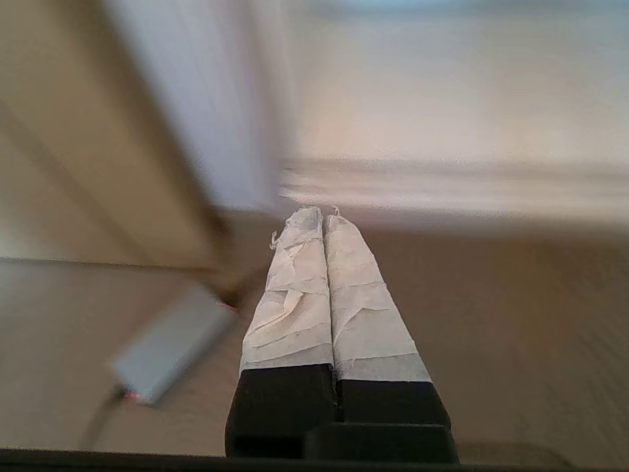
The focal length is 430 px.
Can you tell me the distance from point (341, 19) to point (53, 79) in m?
0.815

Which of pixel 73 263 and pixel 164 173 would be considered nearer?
pixel 164 173

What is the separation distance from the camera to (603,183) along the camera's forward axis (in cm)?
79.3

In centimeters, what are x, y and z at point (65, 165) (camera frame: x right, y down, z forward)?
(-34.1, -9.7, 55.4)

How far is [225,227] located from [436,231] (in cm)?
42.7

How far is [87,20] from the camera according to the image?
417mm

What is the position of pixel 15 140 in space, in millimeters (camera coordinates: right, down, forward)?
(-386, -123, 515)

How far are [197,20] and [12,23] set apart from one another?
19.2 centimetres

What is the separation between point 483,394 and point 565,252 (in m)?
0.310

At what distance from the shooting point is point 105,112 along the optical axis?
46.4 centimetres

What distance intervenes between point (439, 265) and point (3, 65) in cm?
72.4

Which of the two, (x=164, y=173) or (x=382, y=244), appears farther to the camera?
(x=382, y=244)

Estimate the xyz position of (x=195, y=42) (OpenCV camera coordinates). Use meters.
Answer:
(-0.145, -0.236, 0.507)

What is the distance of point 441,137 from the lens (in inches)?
34.19

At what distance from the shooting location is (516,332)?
2.455ft

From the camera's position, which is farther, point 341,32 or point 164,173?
point 341,32

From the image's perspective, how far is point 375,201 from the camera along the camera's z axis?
820 mm

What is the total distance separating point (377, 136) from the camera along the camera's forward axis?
34.80 inches

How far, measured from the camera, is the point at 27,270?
2.927ft

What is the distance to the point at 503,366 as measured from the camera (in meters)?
0.725

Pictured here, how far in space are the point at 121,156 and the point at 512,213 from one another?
674 millimetres
